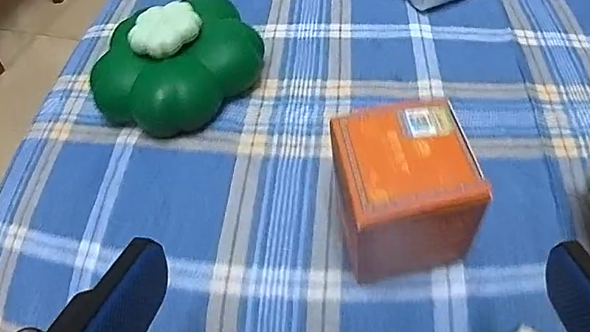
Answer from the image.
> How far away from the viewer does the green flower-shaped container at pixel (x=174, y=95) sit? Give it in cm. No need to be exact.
20 cm
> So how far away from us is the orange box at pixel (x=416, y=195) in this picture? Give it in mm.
135 mm
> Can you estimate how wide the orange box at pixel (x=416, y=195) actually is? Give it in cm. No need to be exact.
4 cm
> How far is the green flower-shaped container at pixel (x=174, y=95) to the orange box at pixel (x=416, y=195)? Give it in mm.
125 mm
